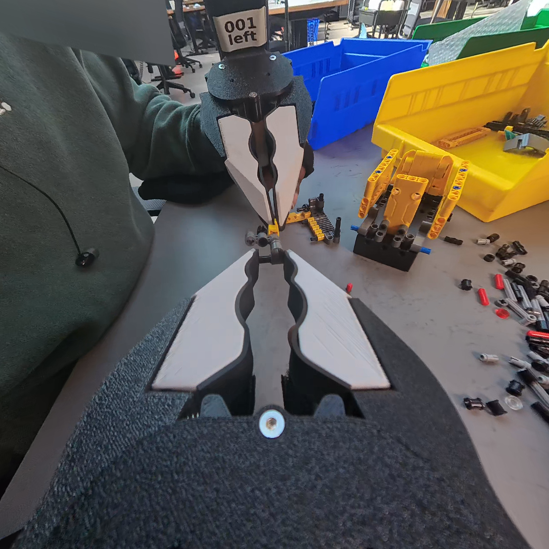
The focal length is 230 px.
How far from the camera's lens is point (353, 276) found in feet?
0.754

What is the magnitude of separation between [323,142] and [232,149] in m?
0.295

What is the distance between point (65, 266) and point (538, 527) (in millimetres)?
347

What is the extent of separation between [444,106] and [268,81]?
32.2cm

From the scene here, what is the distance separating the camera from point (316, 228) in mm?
269

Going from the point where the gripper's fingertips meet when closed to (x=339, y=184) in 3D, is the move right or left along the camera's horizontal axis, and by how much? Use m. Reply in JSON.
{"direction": "right", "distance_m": 0.095}

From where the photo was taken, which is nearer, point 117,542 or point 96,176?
point 117,542

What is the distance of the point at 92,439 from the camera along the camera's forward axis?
52 mm

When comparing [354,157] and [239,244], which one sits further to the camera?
[354,157]

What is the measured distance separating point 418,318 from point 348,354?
0.160 meters

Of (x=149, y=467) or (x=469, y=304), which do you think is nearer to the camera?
(x=149, y=467)

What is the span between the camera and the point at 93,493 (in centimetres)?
4.2

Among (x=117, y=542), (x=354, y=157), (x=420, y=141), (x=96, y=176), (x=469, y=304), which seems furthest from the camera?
(x=354, y=157)

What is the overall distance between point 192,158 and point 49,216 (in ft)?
0.626

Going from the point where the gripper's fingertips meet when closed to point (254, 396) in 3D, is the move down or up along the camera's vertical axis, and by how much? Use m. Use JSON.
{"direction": "down", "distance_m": 0.104}

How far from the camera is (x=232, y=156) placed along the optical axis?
0.575 ft

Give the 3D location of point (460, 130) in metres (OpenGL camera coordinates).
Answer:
(0.311, 0.241, -0.385)

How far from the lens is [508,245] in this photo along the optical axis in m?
0.229

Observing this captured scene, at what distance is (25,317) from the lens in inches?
6.35

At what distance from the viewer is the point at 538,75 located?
358 millimetres

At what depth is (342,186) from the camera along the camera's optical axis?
1.087 feet

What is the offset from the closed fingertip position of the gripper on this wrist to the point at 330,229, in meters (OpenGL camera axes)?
(0.064, 0.037, -0.114)

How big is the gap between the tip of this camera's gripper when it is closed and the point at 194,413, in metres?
0.107

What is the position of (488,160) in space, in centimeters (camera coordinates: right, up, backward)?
(30.5, 16.2, -32.9)

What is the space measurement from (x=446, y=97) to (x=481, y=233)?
23.8 centimetres

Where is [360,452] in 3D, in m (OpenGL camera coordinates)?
(0.018, -0.036, -0.047)

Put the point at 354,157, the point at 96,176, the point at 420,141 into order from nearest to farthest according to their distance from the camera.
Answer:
1. the point at 96,176
2. the point at 420,141
3. the point at 354,157
